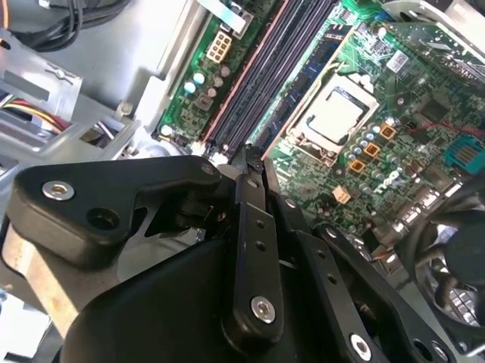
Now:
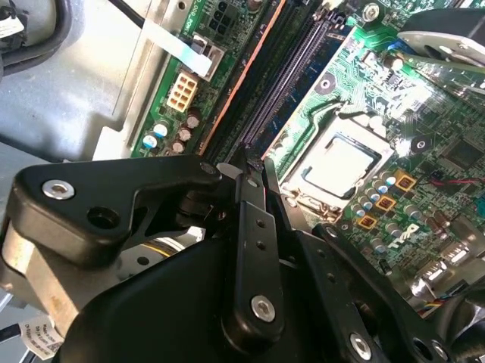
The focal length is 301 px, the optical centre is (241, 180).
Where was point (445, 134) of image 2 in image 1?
[419, 93]
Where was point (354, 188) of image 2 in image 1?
[347, 135]
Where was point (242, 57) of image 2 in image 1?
[267, 21]
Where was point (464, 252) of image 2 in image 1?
[434, 197]
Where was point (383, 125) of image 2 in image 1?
[371, 83]
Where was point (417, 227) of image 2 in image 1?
[397, 174]
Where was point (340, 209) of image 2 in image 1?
[336, 154]
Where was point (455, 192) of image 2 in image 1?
[426, 142]
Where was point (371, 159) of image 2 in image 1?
[361, 110]
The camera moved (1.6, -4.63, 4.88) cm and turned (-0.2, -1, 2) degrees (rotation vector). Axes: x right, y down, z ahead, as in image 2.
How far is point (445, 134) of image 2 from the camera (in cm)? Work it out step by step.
Match in image 1: (419, 93)
Lens distortion: small
Corrected for the turn = (419, 93) rotated by (0.2, 1, -2) degrees = (423, 85)
Disparity in y = 85 − 134 = -49 px
Pixels from centre = 85 − 180 = -95 px
Depth = (focal length × move down − pixels from centre × move ahead) / disparity = (301 × (-4.63) − (-95) × 4.88) / (-49) = (-1393.63 − (-463.6)) / (-49) = -930.03 / (-49) = 19.0 cm
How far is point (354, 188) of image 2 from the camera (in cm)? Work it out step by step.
Match in image 1: (347, 135)
Lens distortion: small
Corrected for the turn = (347, 135) rotated by (0.2, 1, -2) degrees = (351, 130)
Disparity in y = 130 − 188 = -58 px
Pixels from centre = 130 − 180 = -50 px
Depth = (focal length × move down − pixels from centre × move ahead) / disparity = (301 × (-4.63) − (-50) × 4.88) / (-58) = (-1393.63 − (-244)) / (-58) = -1149.63 / (-58) = 19.8 cm
